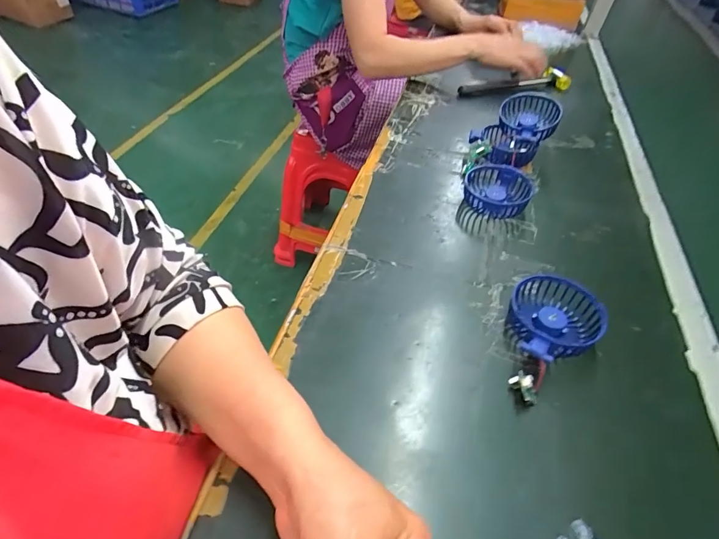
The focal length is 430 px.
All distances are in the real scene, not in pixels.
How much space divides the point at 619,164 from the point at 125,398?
0.68 meters

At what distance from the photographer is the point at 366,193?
0.59 meters

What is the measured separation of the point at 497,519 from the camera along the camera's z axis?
12.42 inches

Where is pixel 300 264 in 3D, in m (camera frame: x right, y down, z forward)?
(-0.206, -0.018, 1.493)

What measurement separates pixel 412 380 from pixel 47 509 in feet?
0.91

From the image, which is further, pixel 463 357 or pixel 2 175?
pixel 463 357

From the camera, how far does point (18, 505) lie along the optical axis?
0.19m

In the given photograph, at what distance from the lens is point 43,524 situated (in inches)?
7.68

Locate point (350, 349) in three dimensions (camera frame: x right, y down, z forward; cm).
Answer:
(-0.9, 7.8, 41.6)

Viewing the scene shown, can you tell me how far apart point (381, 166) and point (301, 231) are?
72.4 centimetres

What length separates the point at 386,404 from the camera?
0.38 metres

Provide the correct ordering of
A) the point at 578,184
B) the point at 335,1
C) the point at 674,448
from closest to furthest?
the point at 674,448, the point at 578,184, the point at 335,1

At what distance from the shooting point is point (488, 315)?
17.78 inches

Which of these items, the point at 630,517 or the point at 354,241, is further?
the point at 354,241

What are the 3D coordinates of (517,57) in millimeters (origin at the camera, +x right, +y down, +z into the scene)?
(306, -411, 827)

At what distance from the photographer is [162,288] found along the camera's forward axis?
1.031 feet

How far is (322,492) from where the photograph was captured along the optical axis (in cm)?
24.2

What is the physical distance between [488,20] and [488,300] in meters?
0.79

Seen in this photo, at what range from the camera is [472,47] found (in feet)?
2.71

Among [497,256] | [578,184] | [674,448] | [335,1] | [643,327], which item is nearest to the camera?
[674,448]

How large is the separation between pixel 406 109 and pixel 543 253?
0.39m

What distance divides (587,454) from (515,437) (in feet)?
0.19
